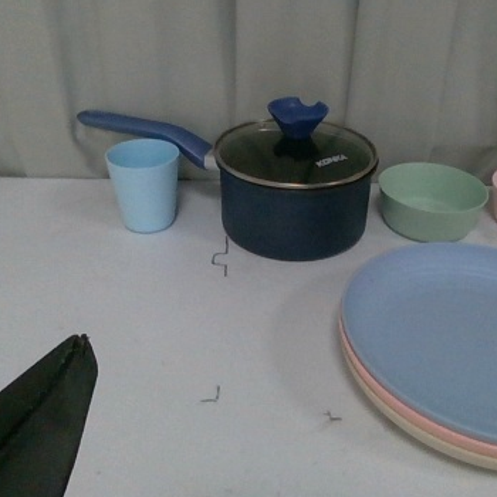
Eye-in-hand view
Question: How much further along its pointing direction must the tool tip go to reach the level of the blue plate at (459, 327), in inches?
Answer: 11.4 inches

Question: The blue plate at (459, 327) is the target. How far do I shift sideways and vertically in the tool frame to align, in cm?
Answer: right 15.7 centimetres, down 24.5 centimetres

